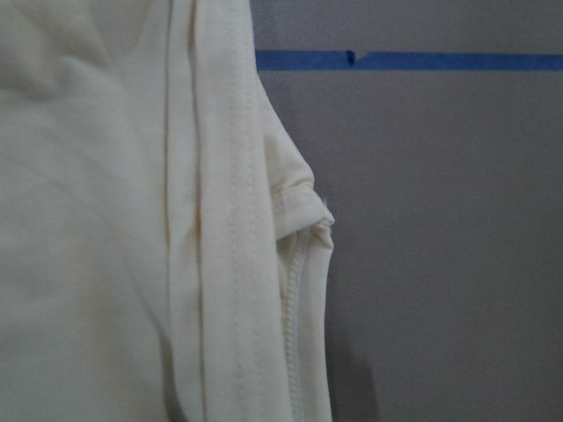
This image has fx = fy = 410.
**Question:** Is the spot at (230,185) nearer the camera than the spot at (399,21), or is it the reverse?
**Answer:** the spot at (230,185)

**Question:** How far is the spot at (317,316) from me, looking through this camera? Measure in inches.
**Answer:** 6.3 inches

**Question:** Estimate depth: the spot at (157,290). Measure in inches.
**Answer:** 5.9 inches

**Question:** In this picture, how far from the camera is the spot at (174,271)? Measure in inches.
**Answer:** 5.9 inches

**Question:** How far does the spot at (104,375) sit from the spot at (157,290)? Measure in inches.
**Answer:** 1.3 inches

